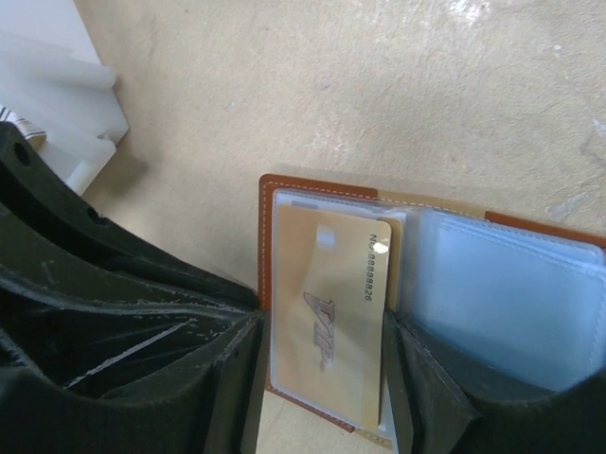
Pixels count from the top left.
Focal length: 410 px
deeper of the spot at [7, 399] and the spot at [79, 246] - the spot at [79, 246]
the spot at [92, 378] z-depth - 156mm
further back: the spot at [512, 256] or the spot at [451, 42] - the spot at [451, 42]
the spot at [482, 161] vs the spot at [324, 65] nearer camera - the spot at [482, 161]
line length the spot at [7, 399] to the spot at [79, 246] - 123mm
